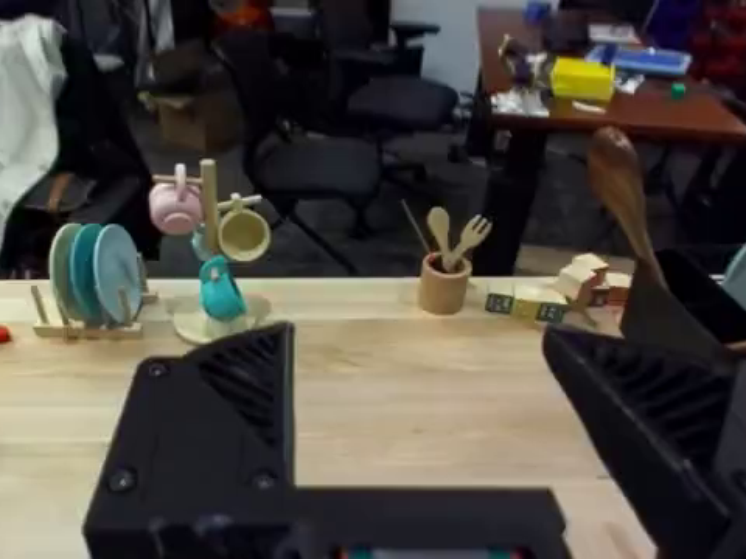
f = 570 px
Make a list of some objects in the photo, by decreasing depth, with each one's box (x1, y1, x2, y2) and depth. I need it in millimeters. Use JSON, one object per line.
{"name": "yellow box", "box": [550, 57, 615, 101], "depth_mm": 1706}
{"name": "wooden block", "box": [606, 272, 633, 306], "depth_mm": 727}
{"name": "wooden block", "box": [589, 286, 609, 307], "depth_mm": 724}
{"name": "wooden block", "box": [485, 292, 514, 315], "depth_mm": 711}
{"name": "wooden block", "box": [572, 253, 609, 287], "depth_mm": 711}
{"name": "wooden spoon", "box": [427, 207, 452, 273], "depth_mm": 707}
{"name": "wooden utensil cup", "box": [418, 253, 472, 315], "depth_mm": 702}
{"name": "wooden block", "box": [513, 286, 544, 320], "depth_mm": 698}
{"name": "plate", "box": [93, 224, 143, 323], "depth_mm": 680}
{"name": "plate", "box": [48, 224, 81, 320], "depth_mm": 633}
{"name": "yellow mug", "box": [218, 194, 270, 262], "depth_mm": 628}
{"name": "plate", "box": [68, 224, 103, 325], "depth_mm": 624}
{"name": "teal mug", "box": [199, 256, 247, 321], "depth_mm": 619}
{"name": "pink mug", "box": [149, 165, 204, 236], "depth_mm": 595}
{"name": "wooden spoon", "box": [587, 127, 667, 289], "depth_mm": 575}

